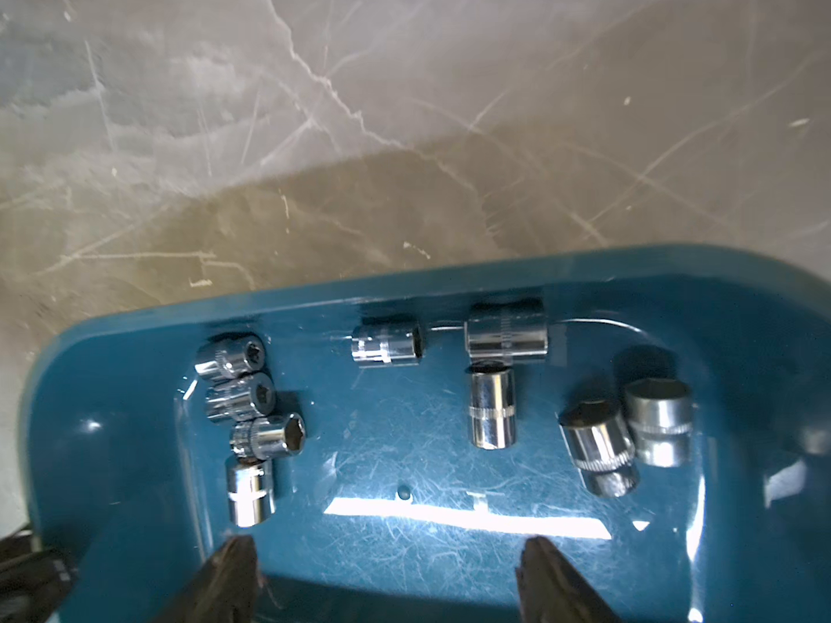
If a person looks straight into the lens, is the short socket at (656, 399) on their right side relative to the chrome socket at (265, 438)?
Options: no | yes

no

Is the gripper's horizontal pixel coordinate larger or smaller than the short socket at (656, 399)'s, when x is measured from the right edge of the camera image?
Options: larger | smaller

larger

